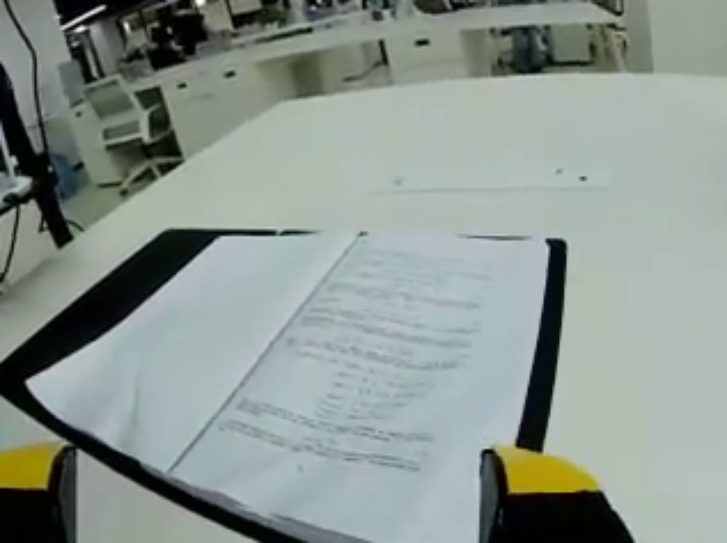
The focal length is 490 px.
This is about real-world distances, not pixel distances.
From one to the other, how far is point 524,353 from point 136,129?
132.04 inches

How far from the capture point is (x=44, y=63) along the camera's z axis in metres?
3.49

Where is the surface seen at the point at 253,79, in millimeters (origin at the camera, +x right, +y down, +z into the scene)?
(-595, -1093, 2540)

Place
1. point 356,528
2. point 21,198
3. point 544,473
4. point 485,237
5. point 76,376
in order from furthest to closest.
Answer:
1. point 21,198
2. point 485,237
3. point 76,376
4. point 356,528
5. point 544,473

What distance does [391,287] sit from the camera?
0.39 meters

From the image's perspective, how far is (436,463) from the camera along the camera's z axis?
240 mm

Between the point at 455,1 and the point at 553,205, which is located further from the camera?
the point at 455,1

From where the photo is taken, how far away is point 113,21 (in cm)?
460.8

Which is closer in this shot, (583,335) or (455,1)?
(583,335)

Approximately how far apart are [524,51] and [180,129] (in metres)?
3.28

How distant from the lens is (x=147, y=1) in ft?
15.47

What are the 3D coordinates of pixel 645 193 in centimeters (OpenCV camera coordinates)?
(31.3, -7.8, 46.2)

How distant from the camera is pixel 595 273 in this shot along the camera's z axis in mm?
370

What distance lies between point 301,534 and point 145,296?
0.33 metres

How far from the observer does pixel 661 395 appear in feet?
0.84

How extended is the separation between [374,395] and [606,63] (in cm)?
495.3

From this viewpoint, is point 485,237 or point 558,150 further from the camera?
point 558,150

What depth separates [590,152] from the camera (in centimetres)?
57.7

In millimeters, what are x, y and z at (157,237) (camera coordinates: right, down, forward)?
(-272, -45, 600)

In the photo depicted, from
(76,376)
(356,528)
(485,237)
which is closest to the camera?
(356,528)

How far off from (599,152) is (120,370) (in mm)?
599

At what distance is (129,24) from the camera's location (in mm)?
4682

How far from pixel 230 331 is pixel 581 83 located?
85.9 centimetres
